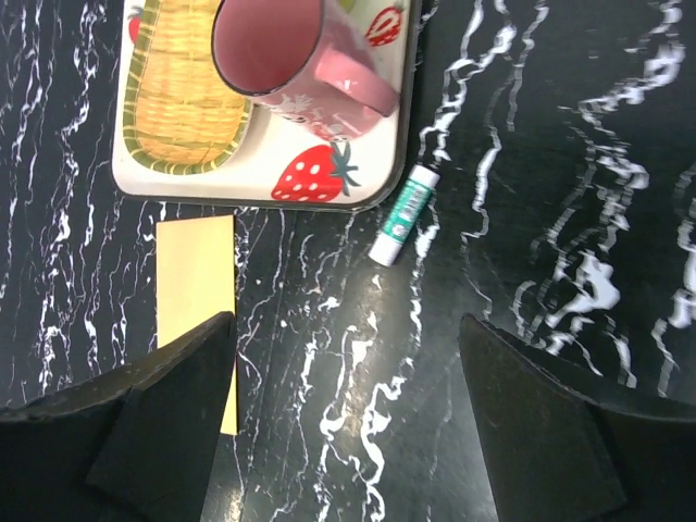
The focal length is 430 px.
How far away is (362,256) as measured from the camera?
0.366 metres

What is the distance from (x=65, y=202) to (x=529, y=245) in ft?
1.839

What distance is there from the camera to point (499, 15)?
0.320 metres

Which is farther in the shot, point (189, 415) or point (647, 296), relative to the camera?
point (647, 296)

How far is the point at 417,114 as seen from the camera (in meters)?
0.347

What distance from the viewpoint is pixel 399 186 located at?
1.154 feet

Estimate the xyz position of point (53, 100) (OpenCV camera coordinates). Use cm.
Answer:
(-40.0, -22.1, 56.4)

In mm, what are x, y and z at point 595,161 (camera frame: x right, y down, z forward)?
(168, -72, 292)

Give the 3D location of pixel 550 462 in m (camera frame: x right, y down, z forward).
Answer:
(0.039, 0.038, 0.082)

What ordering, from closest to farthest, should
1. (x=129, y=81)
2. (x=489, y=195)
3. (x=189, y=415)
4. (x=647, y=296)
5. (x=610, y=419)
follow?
(x=610, y=419) → (x=189, y=415) → (x=647, y=296) → (x=489, y=195) → (x=129, y=81)

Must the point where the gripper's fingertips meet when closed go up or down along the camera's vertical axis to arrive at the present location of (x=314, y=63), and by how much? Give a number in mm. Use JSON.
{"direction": "up", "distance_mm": 139}

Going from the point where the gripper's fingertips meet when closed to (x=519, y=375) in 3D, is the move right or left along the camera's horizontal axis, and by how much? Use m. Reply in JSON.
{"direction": "right", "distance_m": 0.040}

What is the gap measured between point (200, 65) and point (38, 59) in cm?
32.3

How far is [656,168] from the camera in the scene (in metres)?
0.276

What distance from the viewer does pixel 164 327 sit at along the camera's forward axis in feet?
1.533

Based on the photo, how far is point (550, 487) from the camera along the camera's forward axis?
0.270 ft

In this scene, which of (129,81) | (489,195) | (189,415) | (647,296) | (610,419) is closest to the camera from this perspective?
(610,419)

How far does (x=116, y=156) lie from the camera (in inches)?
19.06

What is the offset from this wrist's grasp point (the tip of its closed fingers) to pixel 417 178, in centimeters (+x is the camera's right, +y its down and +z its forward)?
(5.1, -8.6, 17.7)

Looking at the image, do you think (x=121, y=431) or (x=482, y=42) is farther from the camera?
(x=482, y=42)

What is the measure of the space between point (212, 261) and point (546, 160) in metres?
0.320

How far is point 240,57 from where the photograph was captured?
0.273 metres

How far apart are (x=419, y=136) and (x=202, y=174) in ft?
0.738

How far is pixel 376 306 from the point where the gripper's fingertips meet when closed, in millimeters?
213

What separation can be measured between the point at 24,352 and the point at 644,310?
72.6 cm

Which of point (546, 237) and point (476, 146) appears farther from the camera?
point (476, 146)

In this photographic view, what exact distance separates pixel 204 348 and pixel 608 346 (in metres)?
0.276
